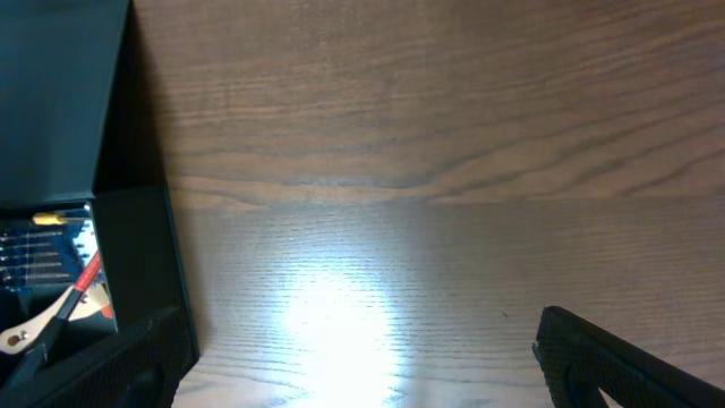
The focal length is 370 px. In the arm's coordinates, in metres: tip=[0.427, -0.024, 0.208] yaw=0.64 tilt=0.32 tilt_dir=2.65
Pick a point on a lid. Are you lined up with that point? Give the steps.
Lid: at (59, 33)
Spot straight below the gripper: (397, 208)
Offset right in the picture ≈ -0.293 m
Offset up in the picture ≈ 0.147 m
Picture right, in the arm's axes = (cos(yaw), sin(yaw)) = (cos(0.64), sin(0.64)) = (0.802, 0.597)
Picture up, in the arm's axes = (-sin(yaw), cos(yaw)) = (-0.597, 0.802)
Move = offset right × picture right + offset up × picture up = -0.293 × (0.802, 0.597) + 0.147 × (-0.597, 0.802) = (-0.323, -0.057) m
Goal = tip + move = (0.427, -0.024) + (-0.323, -0.057) = (0.104, -0.081) m
Length of the move = √((-0.323)² + (-0.057)²) = 0.328 m
Lined up (within 0.02 m)? 0.328 ≥ 0.02, so no
